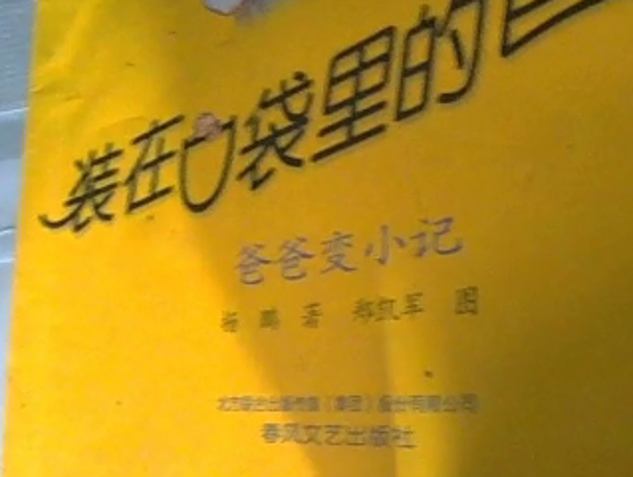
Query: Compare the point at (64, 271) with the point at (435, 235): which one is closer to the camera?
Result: Looking at the point at (64, 271) and the point at (435, 235), the camera sits closer to the point at (435, 235).
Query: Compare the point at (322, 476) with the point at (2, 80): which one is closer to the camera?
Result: Looking at the point at (322, 476) and the point at (2, 80), the camera sits closer to the point at (322, 476).
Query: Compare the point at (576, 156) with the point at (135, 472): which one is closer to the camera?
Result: Looking at the point at (576, 156) and the point at (135, 472), the camera sits closer to the point at (576, 156).
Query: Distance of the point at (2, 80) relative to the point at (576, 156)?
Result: Measured in 3D, the distance from the point at (576, 156) to the point at (2, 80) is 174 mm.
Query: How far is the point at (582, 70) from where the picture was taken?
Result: The camera is separated from the point at (582, 70) by 91 mm.
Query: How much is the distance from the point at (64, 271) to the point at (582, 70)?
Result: Going straight from the point at (64, 271) to the point at (582, 70) covers 101 mm.
